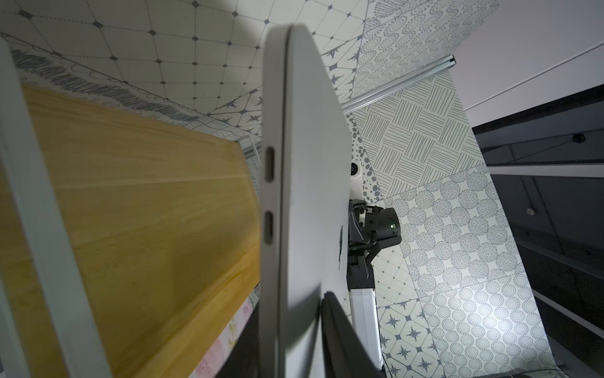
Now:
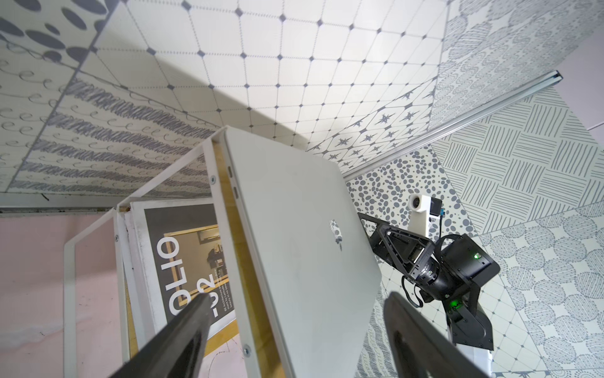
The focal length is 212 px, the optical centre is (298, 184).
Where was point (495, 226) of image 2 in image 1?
[396, 191]
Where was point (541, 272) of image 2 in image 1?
[422, 226]
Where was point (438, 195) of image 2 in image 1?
[355, 163]
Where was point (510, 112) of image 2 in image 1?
[416, 89]
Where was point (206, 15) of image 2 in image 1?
out of view
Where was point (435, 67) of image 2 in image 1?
[360, 23]
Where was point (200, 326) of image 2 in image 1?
on the gripper
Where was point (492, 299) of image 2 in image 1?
[388, 251]
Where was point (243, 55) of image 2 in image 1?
out of view
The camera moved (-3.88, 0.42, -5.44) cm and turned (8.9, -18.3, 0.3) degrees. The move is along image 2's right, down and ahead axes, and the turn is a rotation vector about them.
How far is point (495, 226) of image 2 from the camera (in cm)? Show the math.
Same point in image 1: (396, 191)
Lens distortion: small
With the camera's turn undone = (396, 191) rotated by (-8.9, 18.3, -0.3) degrees = (500, 230)
Parallax in x = 500 - 495 = 5 px, too small to triangulate
Depth by eye ~ 63.3 cm
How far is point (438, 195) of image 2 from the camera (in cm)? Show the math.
Same point in image 1: (355, 163)
Lens distortion: small
With the camera's turn undone = (355, 163) rotated by (-8.9, 18.3, -0.3) degrees = (437, 195)
Parallax in x = 437 - 438 = -1 px, too small to triangulate
Depth by eye ~ 71.6 cm
